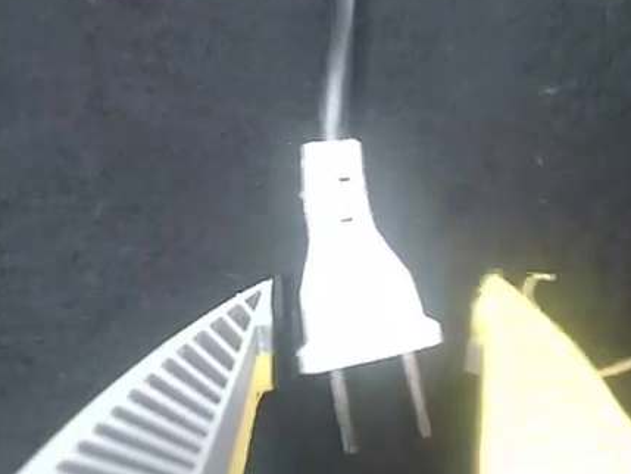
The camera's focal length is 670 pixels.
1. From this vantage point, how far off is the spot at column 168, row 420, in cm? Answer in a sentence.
Looking through the camera, the spot at column 168, row 420 is about 9.5 centimetres away.
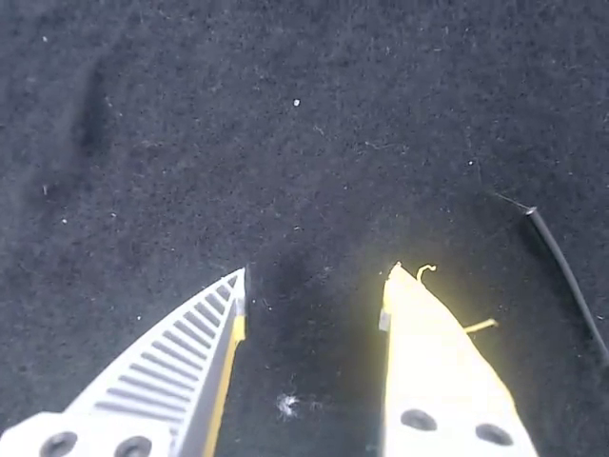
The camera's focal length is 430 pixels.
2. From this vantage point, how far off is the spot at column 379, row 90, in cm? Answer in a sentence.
Looking through the camera, the spot at column 379, row 90 is about 14.2 centimetres away.
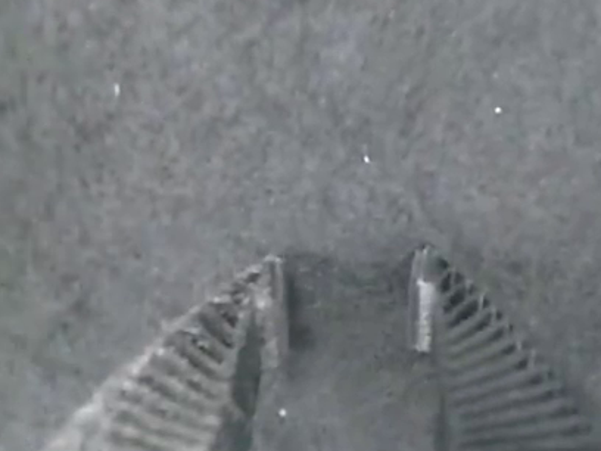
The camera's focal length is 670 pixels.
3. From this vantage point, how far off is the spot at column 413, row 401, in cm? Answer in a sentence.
Looking through the camera, the spot at column 413, row 401 is about 12.8 centimetres away.
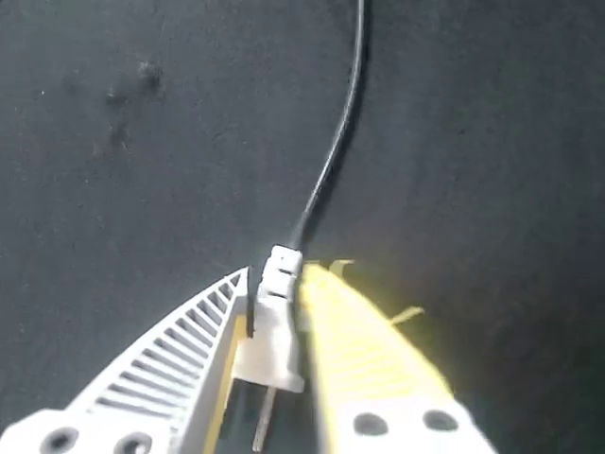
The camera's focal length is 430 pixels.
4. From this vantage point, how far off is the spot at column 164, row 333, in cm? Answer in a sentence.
Looking through the camera, the spot at column 164, row 333 is about 9.7 centimetres away.
